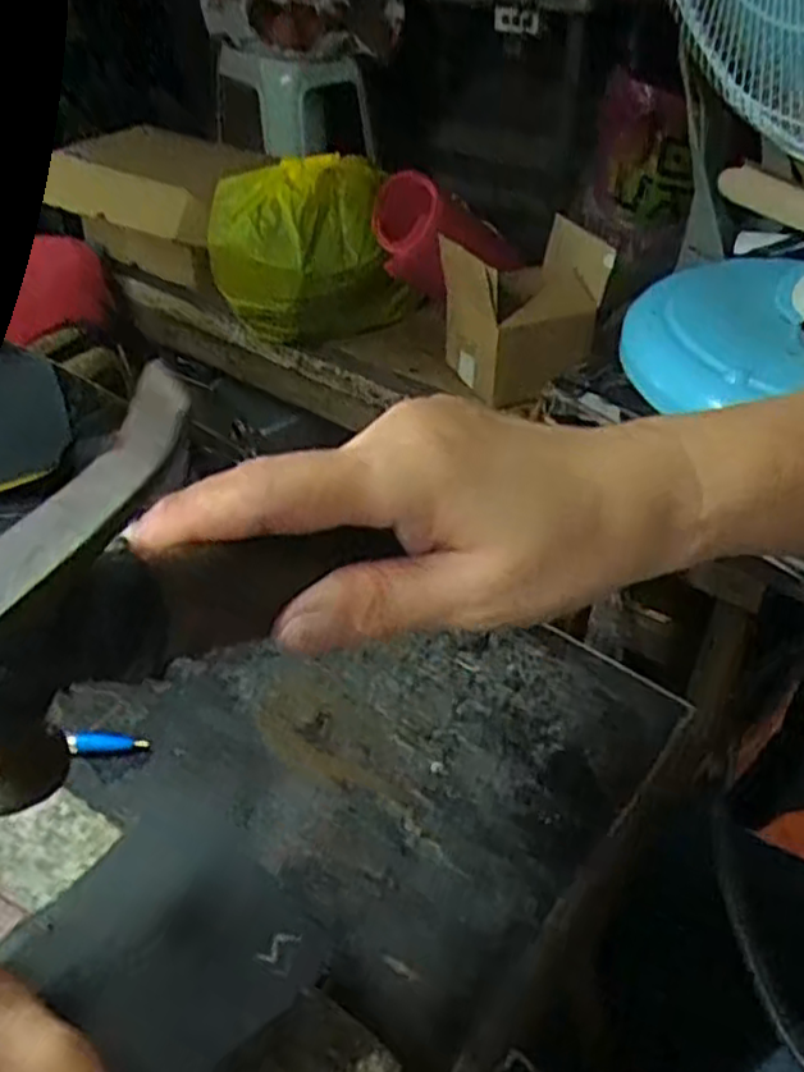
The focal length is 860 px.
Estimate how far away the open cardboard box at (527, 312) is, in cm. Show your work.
Edges: (561, 215), (490, 406)
Actual size ~ 24.5 cm
Apparent size = sqrt((561 - 490)**2 + (406 - 215)**2) = 204 px
Depth = focal length * actual size / apparent size = 860 * 24.5 / 204 = 103.3 cm
